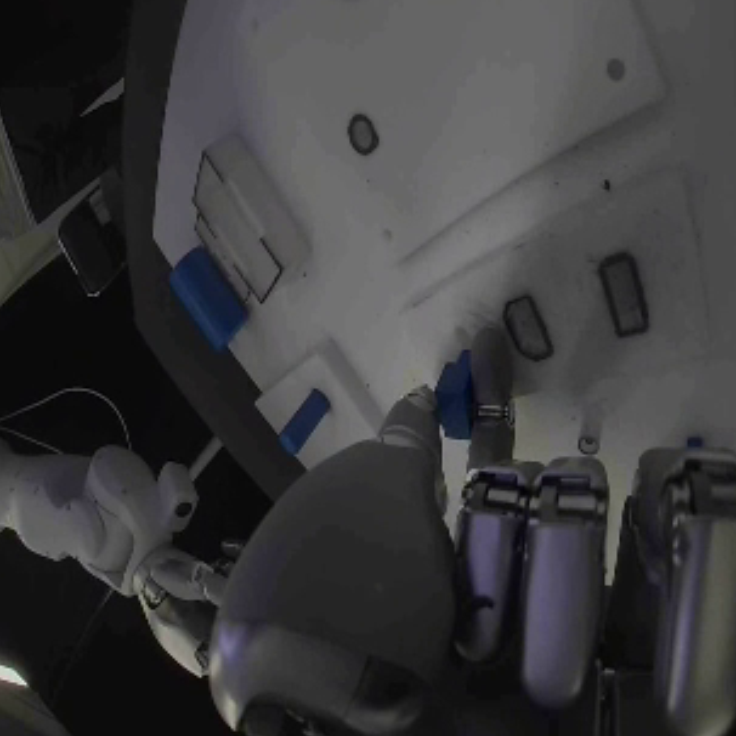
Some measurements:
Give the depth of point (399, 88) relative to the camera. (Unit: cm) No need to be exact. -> It's roughly 10cm from the lens.
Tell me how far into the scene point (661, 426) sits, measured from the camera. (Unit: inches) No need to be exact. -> About 4in.
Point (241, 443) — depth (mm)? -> It's 507mm away.
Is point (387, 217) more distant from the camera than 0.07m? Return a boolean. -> true
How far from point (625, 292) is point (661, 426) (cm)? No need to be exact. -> Around 6cm.
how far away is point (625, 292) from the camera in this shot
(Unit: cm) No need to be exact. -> It's about 8cm away.
